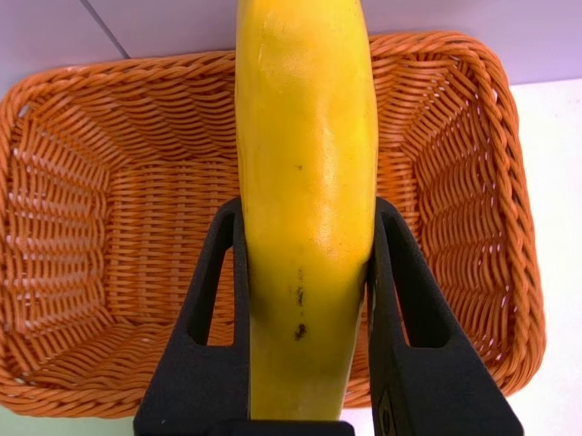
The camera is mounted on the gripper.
From this vantage point, how far off is the spot seen at (x=306, y=187)? In centimeters, please.
Answer: Roughly 9.2 cm.
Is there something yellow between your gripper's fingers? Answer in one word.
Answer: Yes
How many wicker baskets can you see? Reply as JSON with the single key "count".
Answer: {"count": 1}
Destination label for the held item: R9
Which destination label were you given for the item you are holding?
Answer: The destination label for the held item is R9.
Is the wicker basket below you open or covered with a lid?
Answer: The wicker basket is open, with no lid on it.
